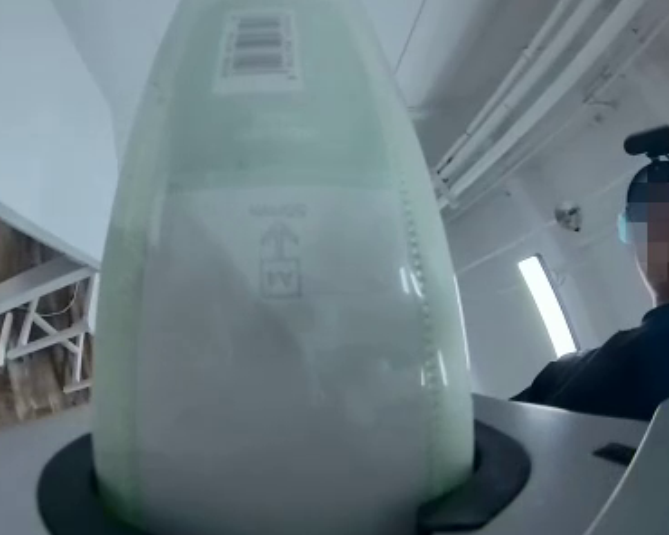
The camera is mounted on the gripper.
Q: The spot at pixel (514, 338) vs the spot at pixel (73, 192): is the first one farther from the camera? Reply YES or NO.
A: YES
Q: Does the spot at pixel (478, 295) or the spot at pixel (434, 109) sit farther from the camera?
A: the spot at pixel (478, 295)
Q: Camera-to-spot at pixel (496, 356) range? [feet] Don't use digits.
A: eight feet
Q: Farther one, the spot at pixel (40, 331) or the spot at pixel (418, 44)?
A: the spot at pixel (418, 44)
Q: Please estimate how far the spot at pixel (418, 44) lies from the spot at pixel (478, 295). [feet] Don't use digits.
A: seven feet
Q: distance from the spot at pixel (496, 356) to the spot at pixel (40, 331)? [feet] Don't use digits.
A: eleven feet
